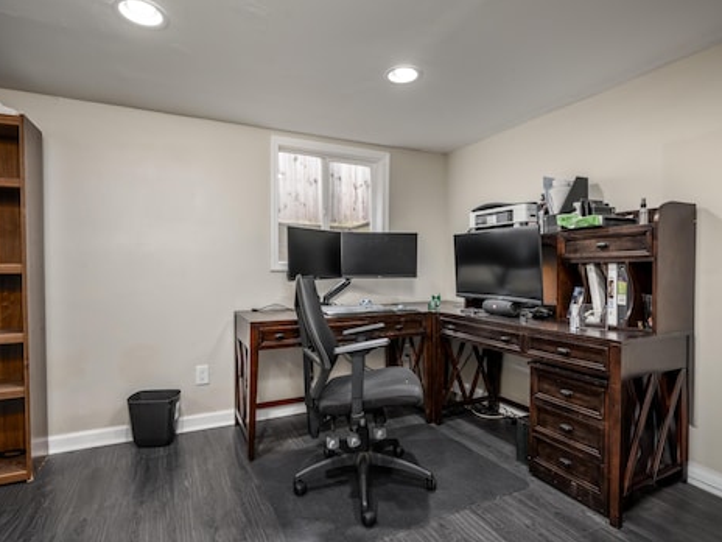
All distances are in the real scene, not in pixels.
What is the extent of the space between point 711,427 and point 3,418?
384cm

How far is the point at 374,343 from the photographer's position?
179 cm

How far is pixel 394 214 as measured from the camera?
3.46 m

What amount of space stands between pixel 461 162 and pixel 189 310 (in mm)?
2614

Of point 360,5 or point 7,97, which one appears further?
point 7,97

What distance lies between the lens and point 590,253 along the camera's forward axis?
2.17 m

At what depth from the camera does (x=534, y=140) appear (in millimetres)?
2845

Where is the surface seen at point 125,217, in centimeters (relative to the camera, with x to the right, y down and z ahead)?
(-157, -36, 253)

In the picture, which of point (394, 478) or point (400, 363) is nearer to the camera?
point (394, 478)

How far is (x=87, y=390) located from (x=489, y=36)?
10.0 ft

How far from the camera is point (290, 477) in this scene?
208 centimetres

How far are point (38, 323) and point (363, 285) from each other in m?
2.21

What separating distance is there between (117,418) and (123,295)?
2.66 ft

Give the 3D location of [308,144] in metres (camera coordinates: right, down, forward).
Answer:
(-0.42, -1.01, 3.09)

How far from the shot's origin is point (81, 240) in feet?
7.96

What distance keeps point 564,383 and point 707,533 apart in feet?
2.52

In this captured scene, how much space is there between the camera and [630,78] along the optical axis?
226cm

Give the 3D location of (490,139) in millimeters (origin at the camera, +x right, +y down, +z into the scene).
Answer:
(1064, -1081, 3218)

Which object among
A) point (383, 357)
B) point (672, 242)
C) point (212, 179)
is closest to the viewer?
point (672, 242)

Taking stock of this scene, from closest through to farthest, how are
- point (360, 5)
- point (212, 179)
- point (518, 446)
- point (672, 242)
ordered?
point (360, 5), point (672, 242), point (518, 446), point (212, 179)

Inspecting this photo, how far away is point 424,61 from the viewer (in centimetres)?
202

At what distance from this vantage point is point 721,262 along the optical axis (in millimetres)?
1932

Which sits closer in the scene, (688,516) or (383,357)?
(688,516)
